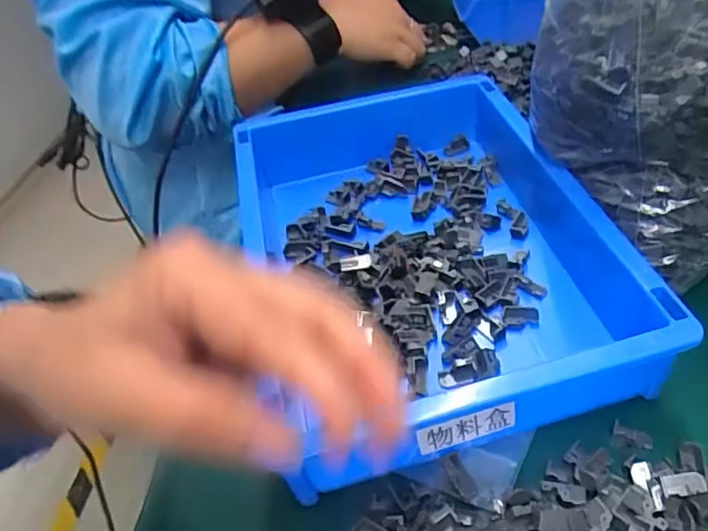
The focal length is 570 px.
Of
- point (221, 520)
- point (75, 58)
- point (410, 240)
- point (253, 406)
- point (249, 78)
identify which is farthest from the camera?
point (249, 78)

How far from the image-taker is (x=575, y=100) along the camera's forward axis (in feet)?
1.011

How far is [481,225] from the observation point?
40.4 centimetres

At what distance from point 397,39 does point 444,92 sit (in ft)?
0.666

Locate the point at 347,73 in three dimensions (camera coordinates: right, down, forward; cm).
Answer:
(-0.3, -20.0, 61.7)

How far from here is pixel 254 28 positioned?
23.48 inches

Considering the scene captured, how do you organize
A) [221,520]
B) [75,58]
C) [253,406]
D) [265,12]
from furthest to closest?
[265,12], [75,58], [221,520], [253,406]

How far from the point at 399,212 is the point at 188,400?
0.937 ft

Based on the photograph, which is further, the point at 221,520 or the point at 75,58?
the point at 75,58

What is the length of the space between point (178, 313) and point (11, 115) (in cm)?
111.3

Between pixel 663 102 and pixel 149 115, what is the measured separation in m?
0.423

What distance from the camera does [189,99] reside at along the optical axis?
566 mm

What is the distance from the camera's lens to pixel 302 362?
175 millimetres

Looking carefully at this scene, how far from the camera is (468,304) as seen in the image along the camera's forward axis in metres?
0.352

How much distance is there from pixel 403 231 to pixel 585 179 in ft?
0.445

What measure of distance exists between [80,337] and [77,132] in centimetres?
87.2

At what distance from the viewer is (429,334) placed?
0.339m

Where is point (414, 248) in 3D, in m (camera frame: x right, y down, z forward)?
(0.043, -0.011, 0.394)

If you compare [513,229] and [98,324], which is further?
[513,229]

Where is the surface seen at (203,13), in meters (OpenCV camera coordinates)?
(-0.136, -0.233, 0.569)

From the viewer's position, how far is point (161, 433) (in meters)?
0.189

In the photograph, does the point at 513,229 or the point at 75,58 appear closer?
the point at 513,229

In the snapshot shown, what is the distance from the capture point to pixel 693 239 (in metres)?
0.314
